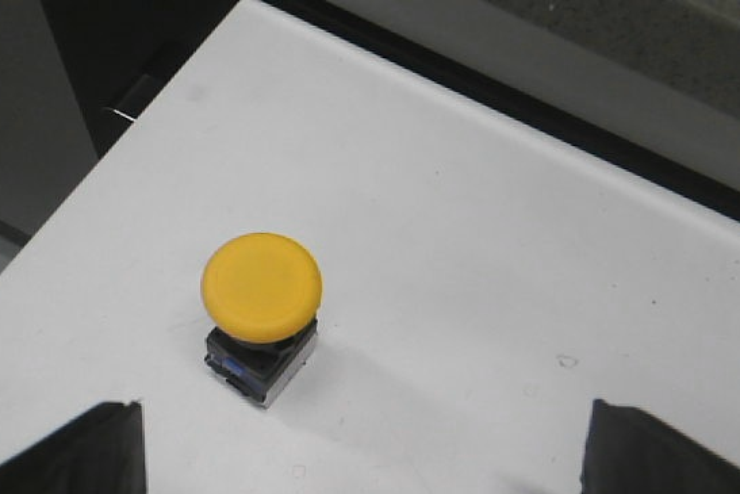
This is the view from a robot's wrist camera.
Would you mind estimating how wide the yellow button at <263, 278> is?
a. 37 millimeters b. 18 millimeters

a

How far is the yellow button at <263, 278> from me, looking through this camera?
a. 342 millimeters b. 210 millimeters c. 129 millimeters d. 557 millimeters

b

